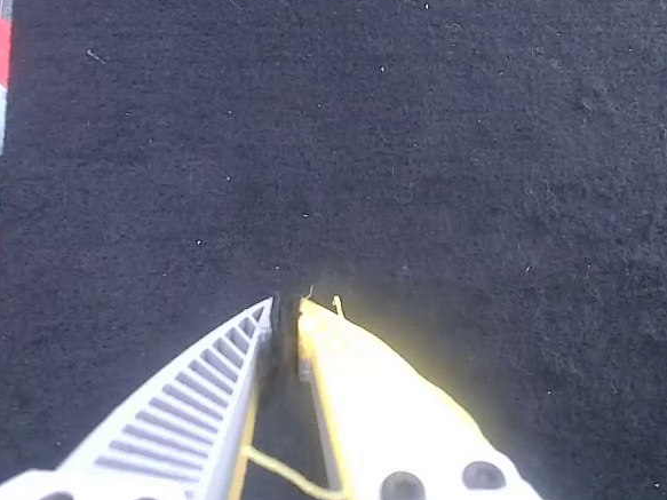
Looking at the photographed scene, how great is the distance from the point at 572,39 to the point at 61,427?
0.260m

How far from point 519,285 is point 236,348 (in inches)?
5.03

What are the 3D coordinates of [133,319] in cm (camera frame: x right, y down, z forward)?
(-6.6, 2.3, 17.3)

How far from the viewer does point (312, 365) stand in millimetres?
117

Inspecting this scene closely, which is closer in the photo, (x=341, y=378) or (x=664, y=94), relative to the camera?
(x=341, y=378)

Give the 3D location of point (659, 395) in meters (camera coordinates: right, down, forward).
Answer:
(0.125, 0.056, 0.201)

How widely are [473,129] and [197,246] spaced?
124mm

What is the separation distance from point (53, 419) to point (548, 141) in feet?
0.699

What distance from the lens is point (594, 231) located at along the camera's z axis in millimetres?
216

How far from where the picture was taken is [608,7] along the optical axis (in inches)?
9.95

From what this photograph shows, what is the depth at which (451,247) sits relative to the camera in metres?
0.204

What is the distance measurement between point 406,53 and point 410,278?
103mm

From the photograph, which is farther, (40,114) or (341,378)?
(40,114)

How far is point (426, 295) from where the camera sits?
19.7 centimetres

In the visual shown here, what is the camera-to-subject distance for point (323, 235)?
19.9cm

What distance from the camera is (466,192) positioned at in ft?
0.696

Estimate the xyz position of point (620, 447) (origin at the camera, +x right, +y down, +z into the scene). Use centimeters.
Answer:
(10.5, 7.3, 19.3)

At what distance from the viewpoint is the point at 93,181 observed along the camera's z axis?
0.641ft

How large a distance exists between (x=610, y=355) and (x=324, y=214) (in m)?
0.123

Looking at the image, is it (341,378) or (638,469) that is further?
(638,469)

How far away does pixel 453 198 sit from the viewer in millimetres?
211
